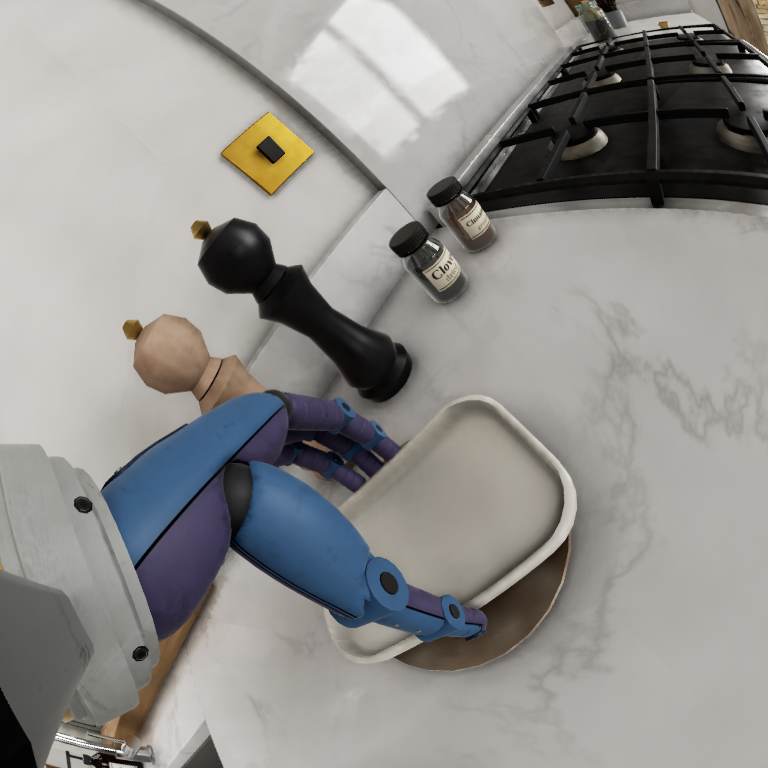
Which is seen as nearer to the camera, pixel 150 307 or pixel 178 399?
pixel 150 307

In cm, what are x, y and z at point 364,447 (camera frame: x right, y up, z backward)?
(-1.2, -4.0, -20.3)

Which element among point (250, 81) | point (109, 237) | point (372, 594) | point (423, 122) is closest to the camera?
point (372, 594)

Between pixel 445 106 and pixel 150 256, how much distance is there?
0.500 m

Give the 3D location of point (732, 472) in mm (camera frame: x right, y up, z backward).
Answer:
(183, -47, -97)

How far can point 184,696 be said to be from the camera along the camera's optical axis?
27.2cm

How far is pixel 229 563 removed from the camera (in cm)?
36.6

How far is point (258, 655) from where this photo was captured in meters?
0.244

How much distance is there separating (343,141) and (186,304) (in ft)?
0.919

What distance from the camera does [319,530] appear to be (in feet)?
0.266

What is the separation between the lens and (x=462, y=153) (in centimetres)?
44.4

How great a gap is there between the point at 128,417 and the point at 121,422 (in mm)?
11

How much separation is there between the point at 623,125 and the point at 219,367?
610 millimetres

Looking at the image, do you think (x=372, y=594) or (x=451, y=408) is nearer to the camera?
(x=372, y=594)

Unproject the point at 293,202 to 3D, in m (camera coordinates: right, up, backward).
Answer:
(-0.111, 0.222, -0.347)

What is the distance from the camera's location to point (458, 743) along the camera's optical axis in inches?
4.20

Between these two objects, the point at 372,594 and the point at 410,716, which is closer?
the point at 372,594

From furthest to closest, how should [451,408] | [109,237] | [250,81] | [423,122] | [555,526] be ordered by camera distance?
[423,122], [250,81], [109,237], [451,408], [555,526]

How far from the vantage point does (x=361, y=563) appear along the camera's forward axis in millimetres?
86

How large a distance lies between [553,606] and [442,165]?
1.806 ft

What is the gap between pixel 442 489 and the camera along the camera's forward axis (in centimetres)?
18.5

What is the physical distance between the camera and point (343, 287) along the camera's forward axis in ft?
1.287

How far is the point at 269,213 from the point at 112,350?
0.240m
